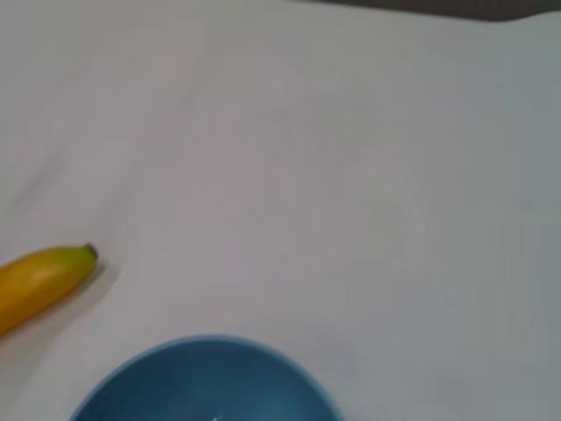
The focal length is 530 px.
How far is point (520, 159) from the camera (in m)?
0.376
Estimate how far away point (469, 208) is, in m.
0.360
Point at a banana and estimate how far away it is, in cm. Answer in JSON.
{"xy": [41, 276], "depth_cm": 33.7}
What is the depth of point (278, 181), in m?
0.386
